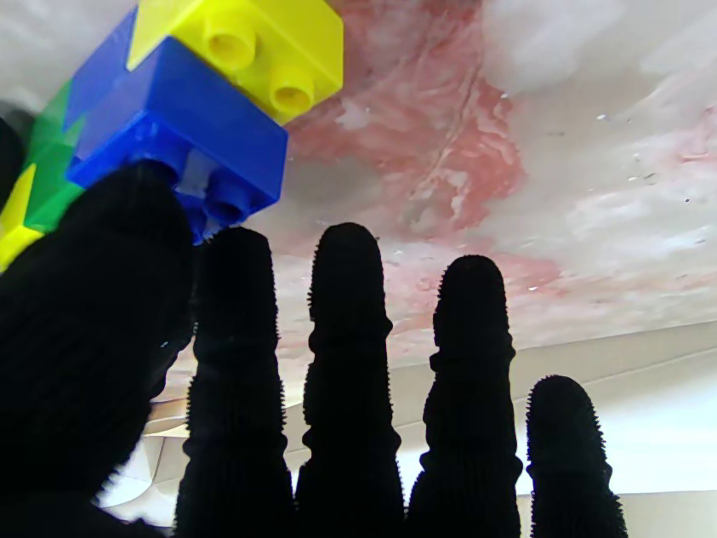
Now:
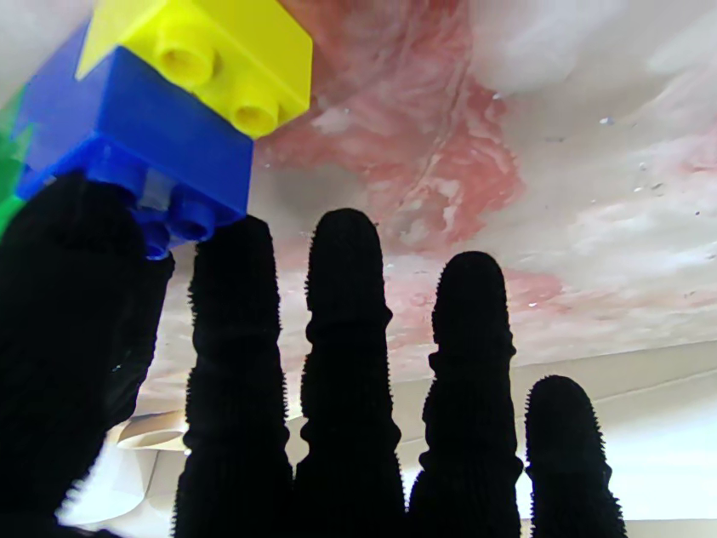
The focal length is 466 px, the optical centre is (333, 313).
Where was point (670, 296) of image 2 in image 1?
[663, 280]
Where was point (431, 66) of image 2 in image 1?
[446, 69]
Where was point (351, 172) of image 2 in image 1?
[368, 165]
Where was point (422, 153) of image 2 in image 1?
[434, 147]
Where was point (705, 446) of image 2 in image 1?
[696, 423]
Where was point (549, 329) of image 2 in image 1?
[548, 313]
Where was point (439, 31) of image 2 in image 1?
[455, 39]
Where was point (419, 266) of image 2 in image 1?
[427, 253]
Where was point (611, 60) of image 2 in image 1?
[608, 62]
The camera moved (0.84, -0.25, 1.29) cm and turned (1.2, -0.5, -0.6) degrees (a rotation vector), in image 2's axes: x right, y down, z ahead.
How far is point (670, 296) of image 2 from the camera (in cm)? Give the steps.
Same point in image 1: (663, 280)
Lens distortion: small
With the camera's turn undone = (663, 280) rotated by (-1.2, 0.5, 0.6) degrees = (669, 293)
Disparity in y = 293 - 296 = -3 px, too small to triangulate
Estimated depth: about 26.7 cm
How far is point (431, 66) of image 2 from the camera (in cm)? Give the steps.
Same point in image 1: (446, 69)
Lens distortion: small
With the camera's turn undone = (446, 69) rotated by (-1.2, 0.5, 0.6) degrees = (452, 82)
Disparity in x = 452 - 431 = 21 px
Pixels from centre = 452 - 333 = 119 px
Depth = (focal length * move right - pixels from centre * move ahead) / disparity = (466 * 0.84 - 119 * 1.29) / 21 = (391.44 - 153.51) / 21 = 237.93 / 21 = 11.3 cm
